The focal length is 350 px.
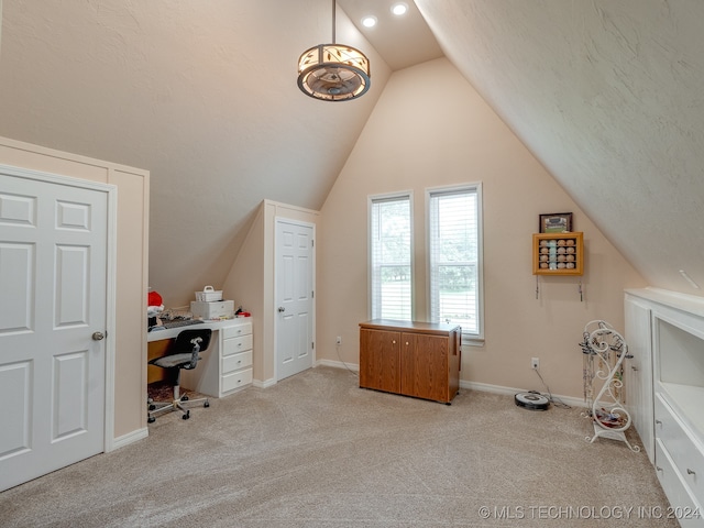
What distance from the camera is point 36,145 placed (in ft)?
7.82

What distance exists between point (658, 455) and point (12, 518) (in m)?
3.90

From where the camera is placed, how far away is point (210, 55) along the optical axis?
2.71 m

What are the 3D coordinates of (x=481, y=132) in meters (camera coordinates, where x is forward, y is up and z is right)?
(4.02, 1.52, 1.49)

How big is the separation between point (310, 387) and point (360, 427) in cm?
118

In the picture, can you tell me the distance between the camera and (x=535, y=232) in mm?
3744

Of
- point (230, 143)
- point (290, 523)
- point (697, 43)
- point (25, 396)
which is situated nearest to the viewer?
point (697, 43)

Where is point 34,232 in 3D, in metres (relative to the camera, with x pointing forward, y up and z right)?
(2.35, 0.21, -2.15)

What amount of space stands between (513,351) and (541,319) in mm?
470

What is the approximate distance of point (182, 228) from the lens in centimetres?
365

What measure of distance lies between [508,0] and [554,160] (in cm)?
174

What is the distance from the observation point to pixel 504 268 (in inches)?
154

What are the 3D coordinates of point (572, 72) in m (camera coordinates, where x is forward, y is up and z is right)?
(1.43, 0.79, 0.91)

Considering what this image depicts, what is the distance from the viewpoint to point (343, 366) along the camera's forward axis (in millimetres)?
4906

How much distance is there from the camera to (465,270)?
13.7ft

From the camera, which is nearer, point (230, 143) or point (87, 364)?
point (87, 364)

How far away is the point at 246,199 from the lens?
399 cm

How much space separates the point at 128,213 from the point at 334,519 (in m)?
2.71

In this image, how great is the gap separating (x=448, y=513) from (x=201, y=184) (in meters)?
3.36

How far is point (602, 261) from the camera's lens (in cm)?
346

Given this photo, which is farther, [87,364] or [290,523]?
[87,364]

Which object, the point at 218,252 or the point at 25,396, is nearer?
the point at 25,396

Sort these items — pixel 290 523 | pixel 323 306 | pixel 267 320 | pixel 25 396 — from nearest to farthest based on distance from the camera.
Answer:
1. pixel 290 523
2. pixel 25 396
3. pixel 267 320
4. pixel 323 306
